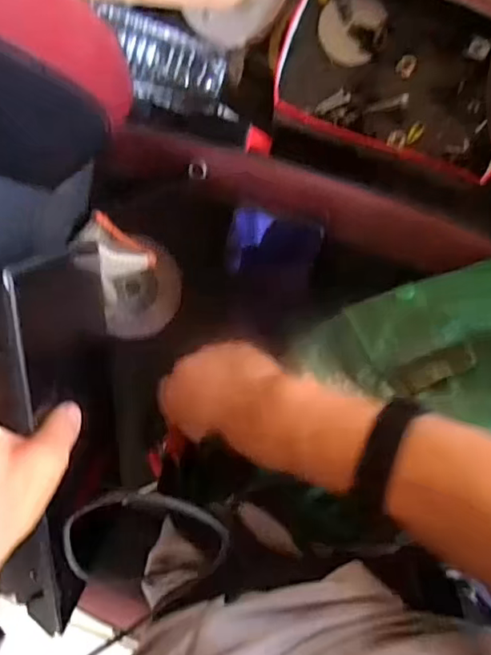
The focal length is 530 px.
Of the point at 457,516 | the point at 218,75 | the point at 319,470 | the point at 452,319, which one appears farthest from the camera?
the point at 218,75

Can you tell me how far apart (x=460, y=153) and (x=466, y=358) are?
234 mm

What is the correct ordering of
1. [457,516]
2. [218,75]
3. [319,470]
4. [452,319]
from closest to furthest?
[457,516]
[319,470]
[452,319]
[218,75]

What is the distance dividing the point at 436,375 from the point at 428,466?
4.14 inches

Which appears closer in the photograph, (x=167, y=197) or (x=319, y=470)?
(x=319, y=470)

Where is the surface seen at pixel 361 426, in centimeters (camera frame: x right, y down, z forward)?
(6.7, 5.7, 30.8)

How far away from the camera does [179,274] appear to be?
51.1 centimetres

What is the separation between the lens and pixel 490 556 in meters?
0.26

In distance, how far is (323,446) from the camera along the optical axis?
1.010 ft

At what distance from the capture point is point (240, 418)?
14.00 inches

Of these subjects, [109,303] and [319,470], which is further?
[109,303]

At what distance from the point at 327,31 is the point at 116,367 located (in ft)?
1.23

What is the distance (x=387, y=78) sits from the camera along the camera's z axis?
1.666 ft

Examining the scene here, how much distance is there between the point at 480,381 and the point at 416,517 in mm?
122

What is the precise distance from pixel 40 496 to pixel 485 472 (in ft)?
0.79

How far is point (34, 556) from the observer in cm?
36.6

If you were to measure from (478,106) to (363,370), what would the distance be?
11.65 inches

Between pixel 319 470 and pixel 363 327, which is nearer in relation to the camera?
pixel 319 470

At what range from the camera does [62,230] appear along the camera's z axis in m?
0.49

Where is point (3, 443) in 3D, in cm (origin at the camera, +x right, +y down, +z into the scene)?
(-13.7, 6.6, 30.0)

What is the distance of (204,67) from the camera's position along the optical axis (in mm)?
476

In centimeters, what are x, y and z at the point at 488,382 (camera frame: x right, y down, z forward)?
(16.1, 3.7, 35.4)

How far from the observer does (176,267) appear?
0.51 m
